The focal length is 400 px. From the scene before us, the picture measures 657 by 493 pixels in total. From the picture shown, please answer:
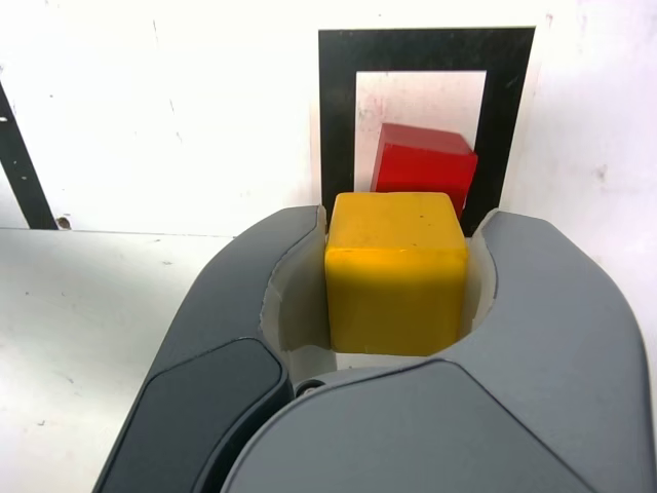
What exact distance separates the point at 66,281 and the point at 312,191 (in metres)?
0.187

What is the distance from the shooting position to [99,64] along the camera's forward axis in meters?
0.202

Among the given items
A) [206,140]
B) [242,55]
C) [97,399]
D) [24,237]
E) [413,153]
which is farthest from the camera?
[97,399]

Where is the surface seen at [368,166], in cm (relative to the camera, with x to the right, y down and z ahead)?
(2.3, -4.3, 21.5)

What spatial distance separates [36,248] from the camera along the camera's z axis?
262 millimetres

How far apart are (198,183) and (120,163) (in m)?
0.046

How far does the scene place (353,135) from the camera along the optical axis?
8.18 inches

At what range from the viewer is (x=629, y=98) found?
0.187 m

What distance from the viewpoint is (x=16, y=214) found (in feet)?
0.822

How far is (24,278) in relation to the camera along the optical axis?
0.276 metres

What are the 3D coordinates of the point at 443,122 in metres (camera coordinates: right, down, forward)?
(0.060, -0.062, 0.201)

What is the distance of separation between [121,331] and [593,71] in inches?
12.86

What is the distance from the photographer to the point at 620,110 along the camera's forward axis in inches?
7.49

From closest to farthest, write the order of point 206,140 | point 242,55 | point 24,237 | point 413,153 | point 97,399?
1. point 413,153
2. point 242,55
3. point 206,140
4. point 24,237
5. point 97,399

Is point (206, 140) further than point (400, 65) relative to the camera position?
Yes

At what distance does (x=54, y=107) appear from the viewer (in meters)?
0.215

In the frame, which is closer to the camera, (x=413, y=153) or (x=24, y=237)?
(x=413, y=153)

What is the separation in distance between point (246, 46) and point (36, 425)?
0.382 meters

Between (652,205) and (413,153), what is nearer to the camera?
(413,153)

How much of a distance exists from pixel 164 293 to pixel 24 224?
0.097m

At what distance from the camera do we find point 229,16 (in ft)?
0.610

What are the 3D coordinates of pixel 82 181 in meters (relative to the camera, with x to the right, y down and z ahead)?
(-0.143, -0.039, 0.235)

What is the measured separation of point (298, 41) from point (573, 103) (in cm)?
13.5
